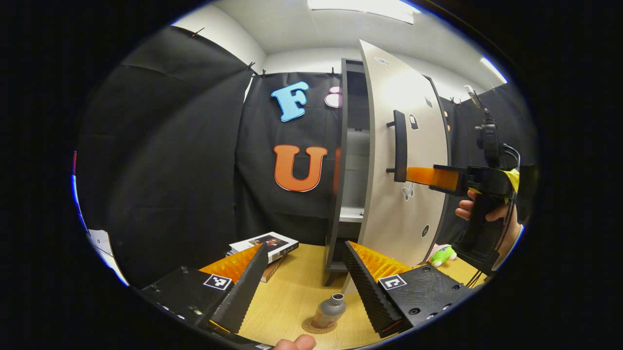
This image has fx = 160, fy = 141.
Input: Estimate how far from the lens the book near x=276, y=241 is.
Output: 60.3 centimetres from the camera.
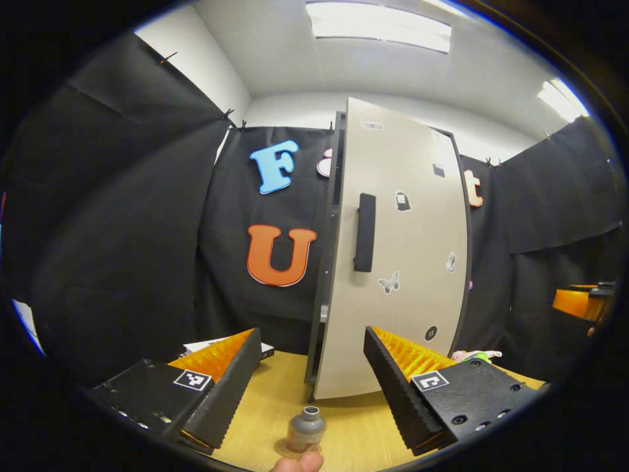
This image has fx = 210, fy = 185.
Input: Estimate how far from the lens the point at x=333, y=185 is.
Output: 47.6 centimetres from the camera.
